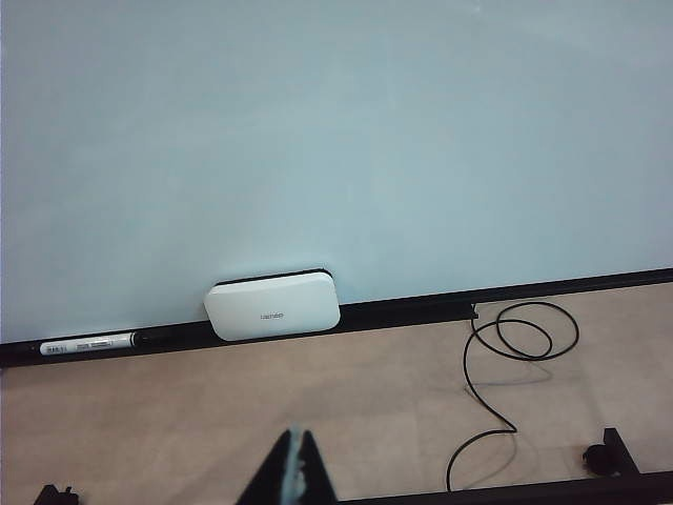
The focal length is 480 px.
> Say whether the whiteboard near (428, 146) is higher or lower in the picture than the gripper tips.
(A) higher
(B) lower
(A) higher
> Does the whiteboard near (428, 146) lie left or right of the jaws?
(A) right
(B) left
(A) right
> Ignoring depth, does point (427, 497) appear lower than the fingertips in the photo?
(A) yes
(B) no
(A) yes
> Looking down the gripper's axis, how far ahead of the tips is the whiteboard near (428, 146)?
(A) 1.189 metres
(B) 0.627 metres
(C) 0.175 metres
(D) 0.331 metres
(D) 0.331 metres
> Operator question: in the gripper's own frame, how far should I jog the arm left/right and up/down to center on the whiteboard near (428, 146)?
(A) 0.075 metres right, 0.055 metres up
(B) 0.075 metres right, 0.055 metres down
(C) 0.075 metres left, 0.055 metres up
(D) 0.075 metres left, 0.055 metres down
(B) 0.075 metres right, 0.055 metres down
